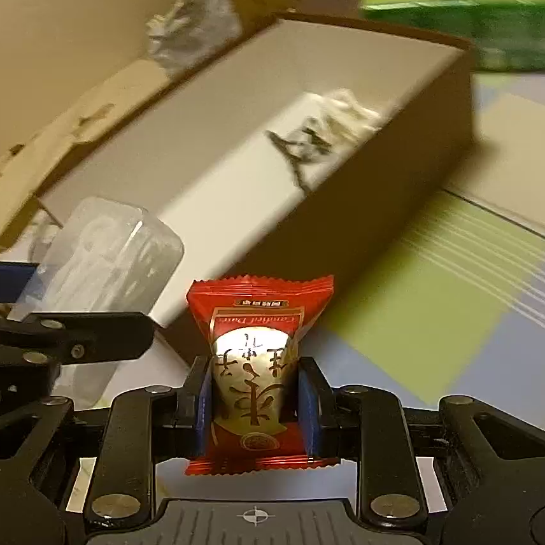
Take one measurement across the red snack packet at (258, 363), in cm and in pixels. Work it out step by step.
Actual size ≈ 5.3 cm
Opposite edges: (257, 276), (261, 468)
Size in pixels = √((261 − 257)² + (468 − 276)²) = 192 px
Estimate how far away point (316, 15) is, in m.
0.449
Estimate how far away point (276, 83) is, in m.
0.524
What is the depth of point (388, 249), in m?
0.372
